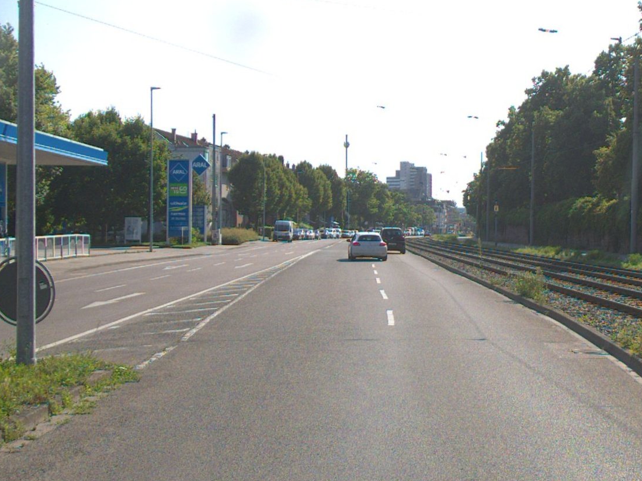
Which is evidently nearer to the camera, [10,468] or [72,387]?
[10,468]

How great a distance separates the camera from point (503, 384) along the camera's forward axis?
937cm

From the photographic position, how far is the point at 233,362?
11041 millimetres

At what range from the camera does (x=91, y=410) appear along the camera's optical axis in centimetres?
812

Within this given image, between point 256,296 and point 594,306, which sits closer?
point 594,306

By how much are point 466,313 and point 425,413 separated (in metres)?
9.60

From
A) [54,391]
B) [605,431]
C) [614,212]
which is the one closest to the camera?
[605,431]

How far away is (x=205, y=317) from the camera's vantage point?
54.6 feet

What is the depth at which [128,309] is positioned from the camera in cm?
1860

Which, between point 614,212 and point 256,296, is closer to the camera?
point 256,296

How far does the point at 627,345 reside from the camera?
1165 cm

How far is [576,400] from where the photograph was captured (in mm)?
8515

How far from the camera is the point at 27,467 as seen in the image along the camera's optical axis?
625 centimetres

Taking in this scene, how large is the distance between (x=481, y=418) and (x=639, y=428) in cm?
126

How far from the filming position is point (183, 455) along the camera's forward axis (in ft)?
21.6

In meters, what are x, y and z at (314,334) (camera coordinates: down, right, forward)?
(1.32, -0.09, 13.87)

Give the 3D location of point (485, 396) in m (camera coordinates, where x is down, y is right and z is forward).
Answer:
(1.40, 1.54, 8.76)

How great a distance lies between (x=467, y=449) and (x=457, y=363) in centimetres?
447

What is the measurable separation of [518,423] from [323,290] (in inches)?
632

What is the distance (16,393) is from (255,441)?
6.95ft

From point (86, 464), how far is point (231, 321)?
370 inches

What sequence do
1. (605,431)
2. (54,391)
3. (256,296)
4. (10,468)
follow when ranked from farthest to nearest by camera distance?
(256,296) → (54,391) → (605,431) → (10,468)

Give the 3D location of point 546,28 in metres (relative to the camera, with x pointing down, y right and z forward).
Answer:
(-4.54, 5.05, 20.74)
